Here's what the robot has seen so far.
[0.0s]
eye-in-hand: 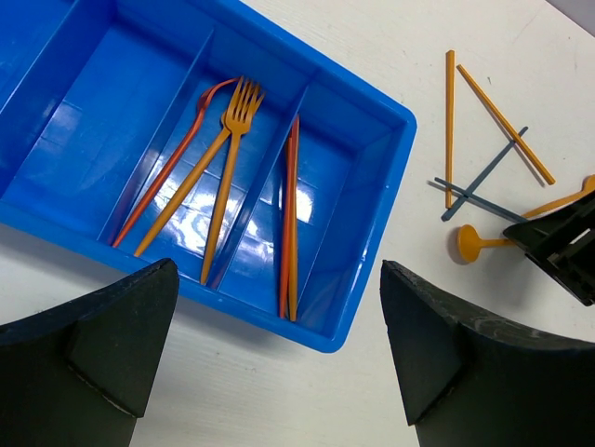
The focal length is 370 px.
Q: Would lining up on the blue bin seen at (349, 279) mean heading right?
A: yes
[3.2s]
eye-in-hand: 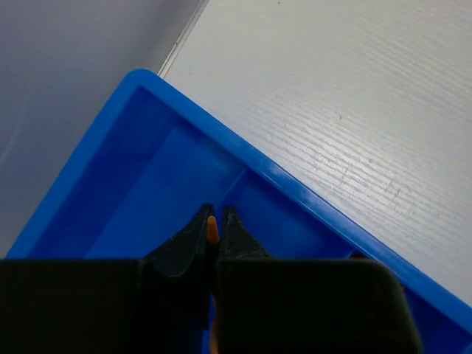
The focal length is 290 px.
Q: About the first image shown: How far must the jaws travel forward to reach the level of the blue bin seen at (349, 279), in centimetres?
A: The blue bin seen at (349, 279) is 5.6 centimeters ahead.
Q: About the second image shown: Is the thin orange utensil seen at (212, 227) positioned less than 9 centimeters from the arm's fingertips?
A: yes
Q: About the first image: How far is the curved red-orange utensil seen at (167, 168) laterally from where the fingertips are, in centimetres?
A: My estimate is 9.6 centimeters left.
